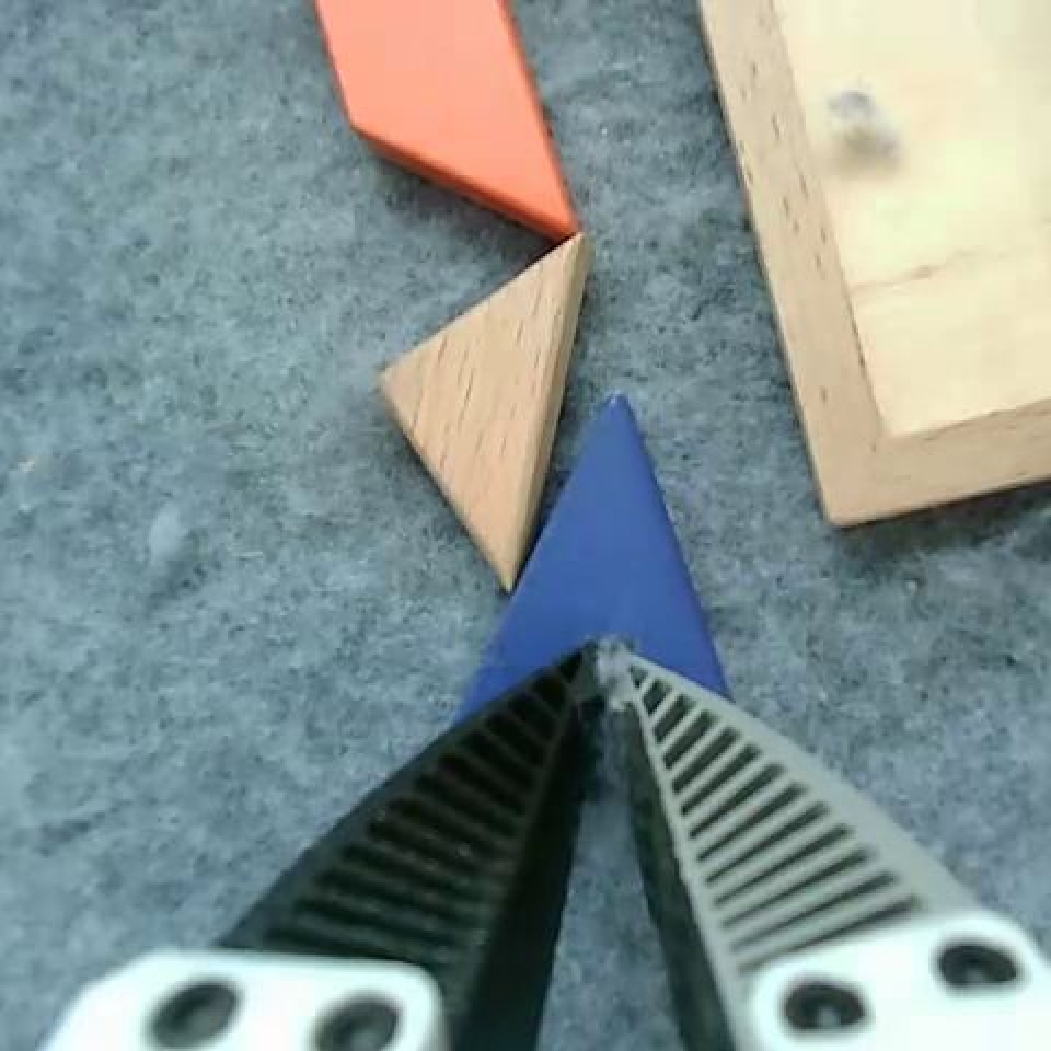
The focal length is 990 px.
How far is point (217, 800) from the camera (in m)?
0.14
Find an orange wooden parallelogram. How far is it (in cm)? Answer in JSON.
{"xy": [445, 97], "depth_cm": 13.4}
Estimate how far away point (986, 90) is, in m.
0.13
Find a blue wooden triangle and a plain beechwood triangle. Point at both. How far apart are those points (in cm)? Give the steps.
Blue wooden triangle: at (605, 559), depth: about 12.7 cm
Plain beechwood triangle: at (487, 403), depth: about 13.1 cm
Gap across the image: about 2.6 cm
Depth gap = 13.1 - 12.7 = 0.4 cm
Total distance = sqrt(gap across the image^2 + depth gap^2) = sqrt(2.6^2 + 0.4^2) = 2.6 cm
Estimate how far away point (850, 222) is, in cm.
13.0
